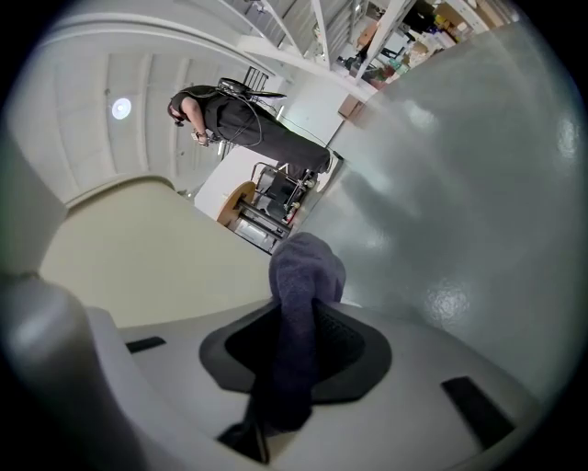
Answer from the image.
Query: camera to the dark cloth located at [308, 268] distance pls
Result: About 10.7 centimeters
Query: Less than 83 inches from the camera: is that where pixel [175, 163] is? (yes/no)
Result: No
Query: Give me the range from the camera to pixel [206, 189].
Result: About 432.5 centimeters
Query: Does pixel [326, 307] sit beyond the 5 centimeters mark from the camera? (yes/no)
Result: Yes
